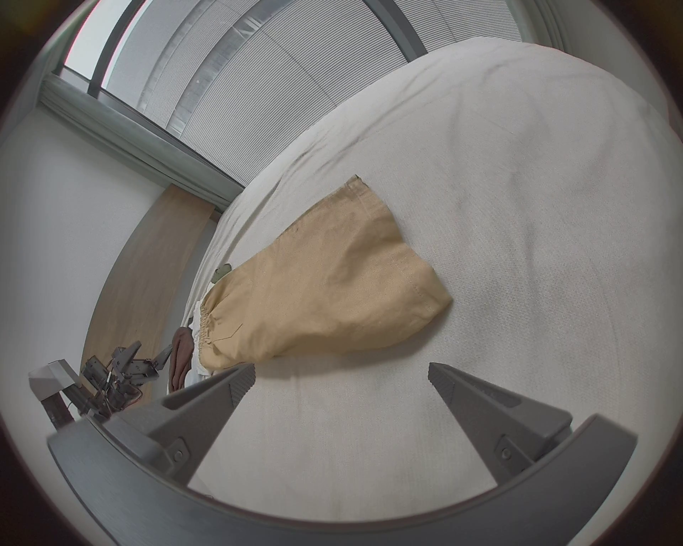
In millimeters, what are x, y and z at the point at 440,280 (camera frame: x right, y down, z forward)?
(84, 5, 145)

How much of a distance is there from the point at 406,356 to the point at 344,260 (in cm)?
10.1

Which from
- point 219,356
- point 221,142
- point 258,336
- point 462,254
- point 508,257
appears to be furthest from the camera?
point 221,142

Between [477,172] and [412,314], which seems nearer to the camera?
[412,314]

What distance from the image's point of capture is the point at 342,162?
0.351 metres

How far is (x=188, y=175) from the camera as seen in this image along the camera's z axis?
90.0cm

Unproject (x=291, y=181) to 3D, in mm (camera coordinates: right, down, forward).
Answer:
(-143, -269, 493)

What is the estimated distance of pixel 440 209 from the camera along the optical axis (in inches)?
6.73

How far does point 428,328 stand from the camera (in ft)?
0.448

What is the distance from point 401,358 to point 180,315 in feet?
3.779

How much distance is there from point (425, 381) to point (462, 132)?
1.001ft

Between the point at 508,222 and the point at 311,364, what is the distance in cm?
24.4

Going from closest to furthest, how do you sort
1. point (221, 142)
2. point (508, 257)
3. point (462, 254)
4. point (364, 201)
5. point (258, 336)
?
point (508, 257), point (462, 254), point (258, 336), point (364, 201), point (221, 142)

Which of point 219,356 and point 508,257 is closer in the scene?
point 508,257

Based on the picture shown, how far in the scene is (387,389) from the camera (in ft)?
0.450

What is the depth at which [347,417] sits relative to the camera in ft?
0.480

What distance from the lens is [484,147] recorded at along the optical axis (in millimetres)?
160

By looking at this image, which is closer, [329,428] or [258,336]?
[329,428]

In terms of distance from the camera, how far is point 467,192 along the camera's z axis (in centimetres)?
15.7

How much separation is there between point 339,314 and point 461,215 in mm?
147

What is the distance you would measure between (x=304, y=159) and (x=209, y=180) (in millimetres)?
942

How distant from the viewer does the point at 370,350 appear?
162mm

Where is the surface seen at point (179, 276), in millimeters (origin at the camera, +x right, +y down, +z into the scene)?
(-931, 10, 853)
